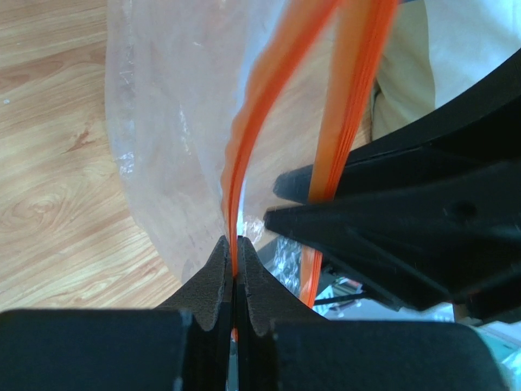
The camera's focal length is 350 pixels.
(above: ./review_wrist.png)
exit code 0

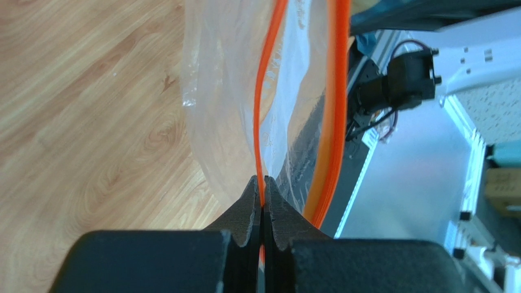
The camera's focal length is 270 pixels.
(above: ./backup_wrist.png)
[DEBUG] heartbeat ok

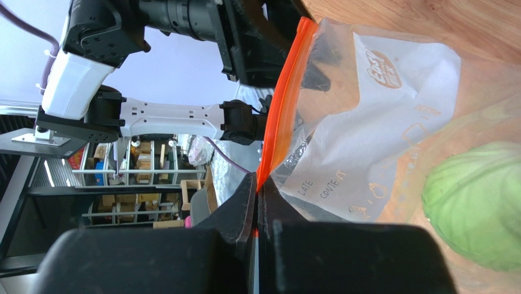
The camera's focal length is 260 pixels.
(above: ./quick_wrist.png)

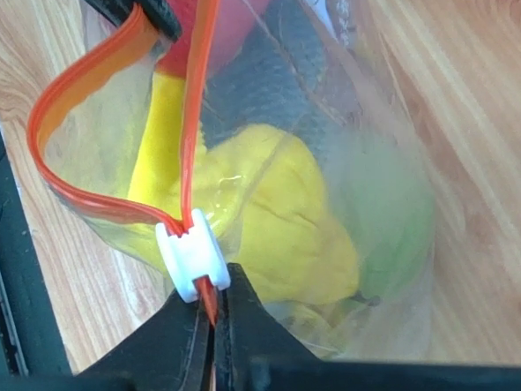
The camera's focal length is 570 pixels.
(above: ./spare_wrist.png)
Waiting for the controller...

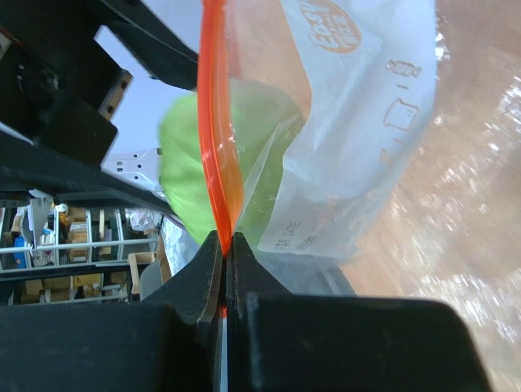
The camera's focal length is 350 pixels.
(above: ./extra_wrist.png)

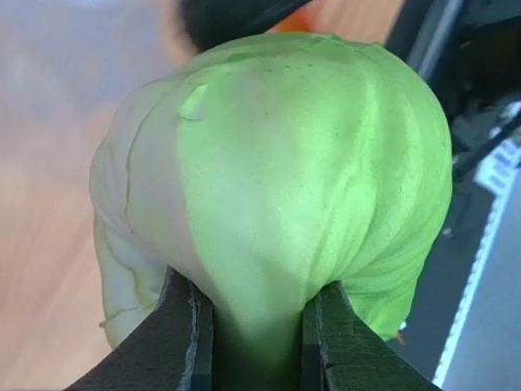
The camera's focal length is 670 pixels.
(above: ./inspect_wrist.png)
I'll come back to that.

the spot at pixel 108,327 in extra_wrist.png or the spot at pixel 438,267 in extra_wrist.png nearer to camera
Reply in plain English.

From the camera's viewpoint, the closer of the spot at pixel 108,327 in extra_wrist.png and the spot at pixel 438,267 in extra_wrist.png is the spot at pixel 108,327 in extra_wrist.png.

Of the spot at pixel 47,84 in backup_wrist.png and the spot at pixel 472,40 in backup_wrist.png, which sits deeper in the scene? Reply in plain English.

Out of the spot at pixel 47,84 in backup_wrist.png and the spot at pixel 472,40 in backup_wrist.png, the one further from the camera is the spot at pixel 472,40 in backup_wrist.png.

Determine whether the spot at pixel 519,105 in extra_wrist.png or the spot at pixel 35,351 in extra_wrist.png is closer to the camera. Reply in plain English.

Of the spot at pixel 519,105 in extra_wrist.png and the spot at pixel 35,351 in extra_wrist.png, the shallower in depth is the spot at pixel 35,351 in extra_wrist.png.

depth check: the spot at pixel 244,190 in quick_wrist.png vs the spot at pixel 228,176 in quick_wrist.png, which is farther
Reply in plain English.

Of the spot at pixel 244,190 in quick_wrist.png and the spot at pixel 228,176 in quick_wrist.png, the more distant from the viewpoint is the spot at pixel 228,176 in quick_wrist.png.

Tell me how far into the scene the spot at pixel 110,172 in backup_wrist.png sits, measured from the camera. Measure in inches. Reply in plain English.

The camera depth at the spot at pixel 110,172 in backup_wrist.png is 11.5 inches.

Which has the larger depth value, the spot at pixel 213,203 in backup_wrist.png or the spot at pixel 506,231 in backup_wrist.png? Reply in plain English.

Of the spot at pixel 213,203 in backup_wrist.png and the spot at pixel 506,231 in backup_wrist.png, the one sitting further away is the spot at pixel 506,231 in backup_wrist.png.

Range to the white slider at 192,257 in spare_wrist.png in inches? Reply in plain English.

In camera coordinates, the white slider at 192,257 in spare_wrist.png has a depth of 4.8 inches.

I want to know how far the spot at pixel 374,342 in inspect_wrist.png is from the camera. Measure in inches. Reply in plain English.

Relative to the camera, the spot at pixel 374,342 in inspect_wrist.png sits at a depth of 3.7 inches.

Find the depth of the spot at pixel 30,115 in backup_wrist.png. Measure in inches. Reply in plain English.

Along the camera's viewing axis, the spot at pixel 30,115 in backup_wrist.png is 10.3 inches out.

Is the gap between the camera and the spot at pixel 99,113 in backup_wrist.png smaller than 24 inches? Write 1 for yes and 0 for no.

1

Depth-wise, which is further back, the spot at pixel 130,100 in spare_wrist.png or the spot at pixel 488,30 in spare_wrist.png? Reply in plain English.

Checking the spot at pixel 130,100 in spare_wrist.png against the spot at pixel 488,30 in spare_wrist.png, the farther from the camera turns out to be the spot at pixel 488,30 in spare_wrist.png.

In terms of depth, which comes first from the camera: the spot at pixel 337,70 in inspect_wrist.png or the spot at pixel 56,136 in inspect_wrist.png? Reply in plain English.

Of the spot at pixel 337,70 in inspect_wrist.png and the spot at pixel 56,136 in inspect_wrist.png, the one in front from the camera's view is the spot at pixel 337,70 in inspect_wrist.png.

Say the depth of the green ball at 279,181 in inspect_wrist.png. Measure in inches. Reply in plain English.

The distance from the camera to the green ball at 279,181 in inspect_wrist.png is 4.4 inches.

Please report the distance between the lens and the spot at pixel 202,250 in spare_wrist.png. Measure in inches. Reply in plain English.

Seen from the camera, the spot at pixel 202,250 in spare_wrist.png lies at a depth of 4.8 inches.

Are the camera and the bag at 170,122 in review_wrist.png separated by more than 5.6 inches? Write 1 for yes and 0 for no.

1

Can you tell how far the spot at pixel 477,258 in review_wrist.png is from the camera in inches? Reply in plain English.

The z-distance from the camera to the spot at pixel 477,258 in review_wrist.png is 5.2 inches.

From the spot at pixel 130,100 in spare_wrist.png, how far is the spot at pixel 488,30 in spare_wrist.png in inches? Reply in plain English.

A straight line from the spot at pixel 130,100 in spare_wrist.png to the spot at pixel 488,30 in spare_wrist.png would be 11.4 inches long.

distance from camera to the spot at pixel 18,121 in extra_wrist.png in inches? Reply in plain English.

The photo places the spot at pixel 18,121 in extra_wrist.png at a depth of 6.2 inches.

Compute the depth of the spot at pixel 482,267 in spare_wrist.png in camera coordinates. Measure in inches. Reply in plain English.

The distance between the lens and the spot at pixel 482,267 in spare_wrist.png is 13.1 inches.

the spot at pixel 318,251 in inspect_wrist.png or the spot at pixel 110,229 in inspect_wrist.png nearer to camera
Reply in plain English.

Comparing how far the spot at pixel 318,251 in inspect_wrist.png and the spot at pixel 110,229 in inspect_wrist.png are from the camera, the nearer is the spot at pixel 318,251 in inspect_wrist.png.

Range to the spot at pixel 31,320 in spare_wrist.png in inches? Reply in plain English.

The spot at pixel 31,320 in spare_wrist.png appears at a camera distance of 14.5 inches.

